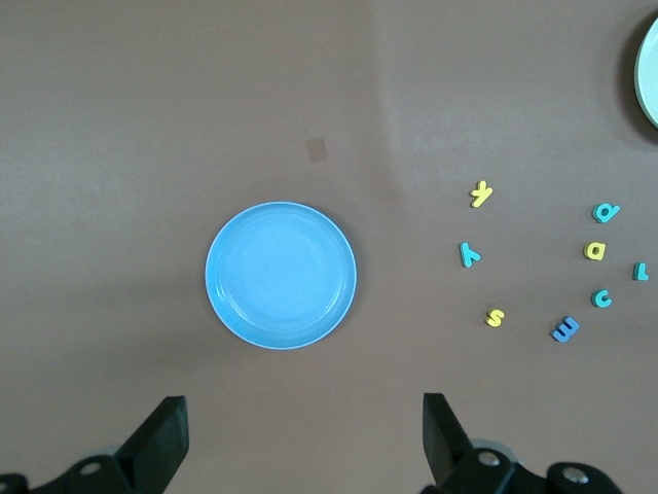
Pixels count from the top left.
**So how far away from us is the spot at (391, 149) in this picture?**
538 millimeters

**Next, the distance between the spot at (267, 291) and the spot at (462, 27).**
439 millimeters

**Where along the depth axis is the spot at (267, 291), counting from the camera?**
546 millimeters

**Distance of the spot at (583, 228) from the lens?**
566 millimeters

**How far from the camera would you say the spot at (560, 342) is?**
584 millimeters

